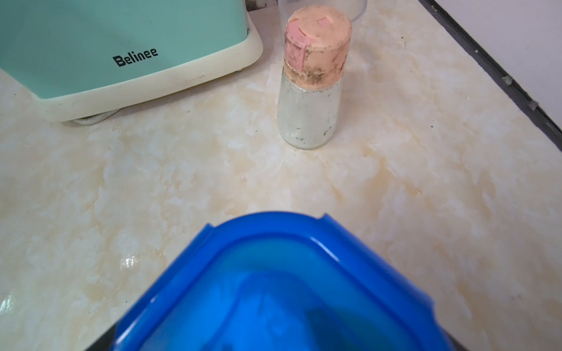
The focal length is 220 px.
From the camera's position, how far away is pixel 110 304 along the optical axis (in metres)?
0.189

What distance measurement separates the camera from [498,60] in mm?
303

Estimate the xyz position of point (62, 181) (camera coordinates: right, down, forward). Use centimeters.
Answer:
(-24.0, 0.6, 23.6)

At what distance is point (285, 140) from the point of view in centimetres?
24.4

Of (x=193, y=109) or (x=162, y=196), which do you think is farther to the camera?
(x=193, y=109)

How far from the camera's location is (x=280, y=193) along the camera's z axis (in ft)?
0.739

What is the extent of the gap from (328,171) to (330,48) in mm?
116

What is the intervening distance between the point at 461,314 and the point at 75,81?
41.5 cm

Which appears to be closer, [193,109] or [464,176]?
[464,176]

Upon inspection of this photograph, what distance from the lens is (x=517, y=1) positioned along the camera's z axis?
10.53 inches

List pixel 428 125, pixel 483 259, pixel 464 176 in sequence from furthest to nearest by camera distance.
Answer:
pixel 428 125 → pixel 464 176 → pixel 483 259

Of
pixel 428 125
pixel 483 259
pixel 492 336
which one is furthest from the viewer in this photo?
pixel 428 125

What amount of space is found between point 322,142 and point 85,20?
0.804 feet

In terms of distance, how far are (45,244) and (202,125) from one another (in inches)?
7.34

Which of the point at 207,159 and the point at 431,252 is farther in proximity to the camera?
the point at 207,159

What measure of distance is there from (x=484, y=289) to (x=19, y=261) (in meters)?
0.413

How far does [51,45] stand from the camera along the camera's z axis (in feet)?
0.646

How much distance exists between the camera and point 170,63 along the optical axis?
9.53 inches

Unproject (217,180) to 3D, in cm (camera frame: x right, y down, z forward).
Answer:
(-6.8, 0.4, 23.3)

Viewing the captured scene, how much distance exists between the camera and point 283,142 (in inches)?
9.82

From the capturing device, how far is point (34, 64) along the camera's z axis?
20.6 centimetres

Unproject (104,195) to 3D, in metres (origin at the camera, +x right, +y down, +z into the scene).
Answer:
(-0.186, 0.019, 0.229)

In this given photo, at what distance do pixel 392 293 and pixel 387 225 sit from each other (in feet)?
0.535
